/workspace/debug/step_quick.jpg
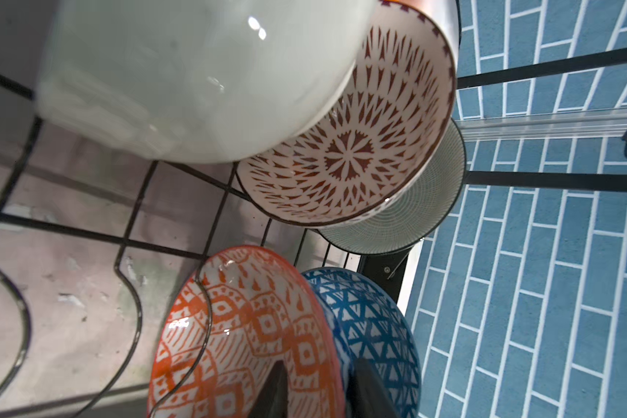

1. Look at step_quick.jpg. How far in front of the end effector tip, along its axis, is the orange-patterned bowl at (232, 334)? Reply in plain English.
34 mm.
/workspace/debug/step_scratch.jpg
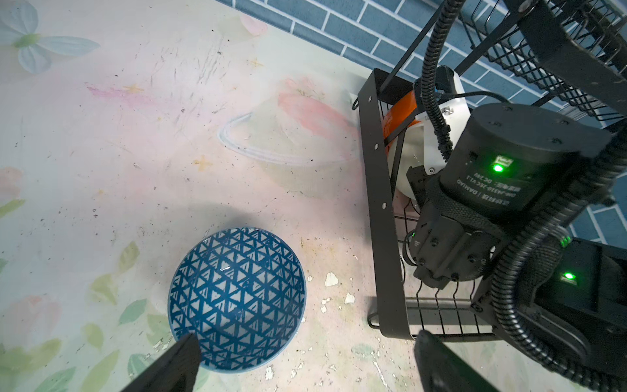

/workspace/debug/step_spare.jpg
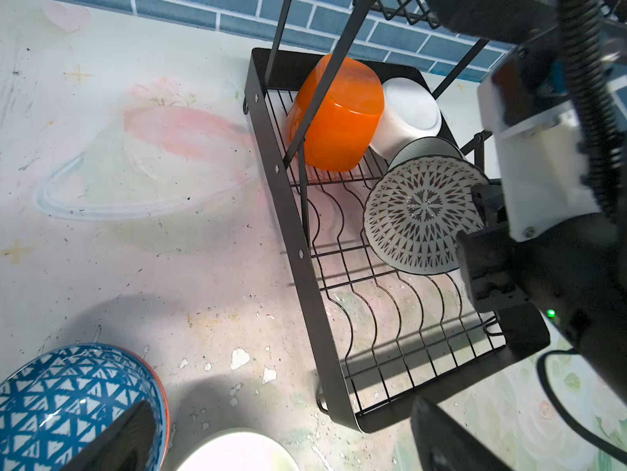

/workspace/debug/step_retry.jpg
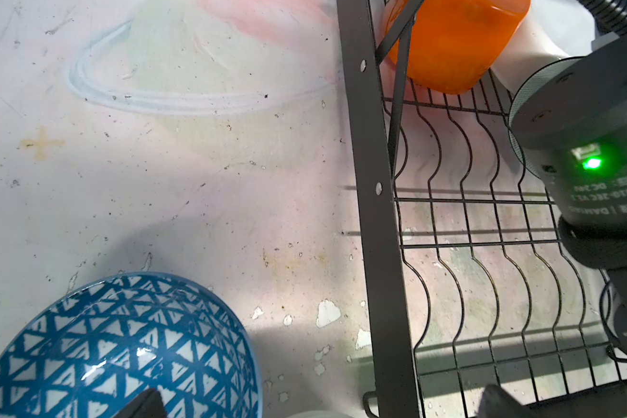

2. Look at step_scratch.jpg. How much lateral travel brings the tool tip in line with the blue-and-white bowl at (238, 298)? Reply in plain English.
73 mm to the left to line up with the blue-and-white bowl at (238, 298).
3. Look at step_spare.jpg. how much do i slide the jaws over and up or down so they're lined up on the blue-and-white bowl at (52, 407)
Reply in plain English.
The move is 173 mm to the left and 99 mm down.
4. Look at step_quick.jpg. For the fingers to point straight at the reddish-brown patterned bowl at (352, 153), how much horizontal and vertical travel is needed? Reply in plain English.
Just 23 mm to the right and 56 mm up.
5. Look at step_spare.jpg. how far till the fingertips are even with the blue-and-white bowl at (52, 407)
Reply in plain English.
About 66 mm along the axis.
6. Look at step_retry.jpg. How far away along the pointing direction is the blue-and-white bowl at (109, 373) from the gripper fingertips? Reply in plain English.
Looks like 59 mm.
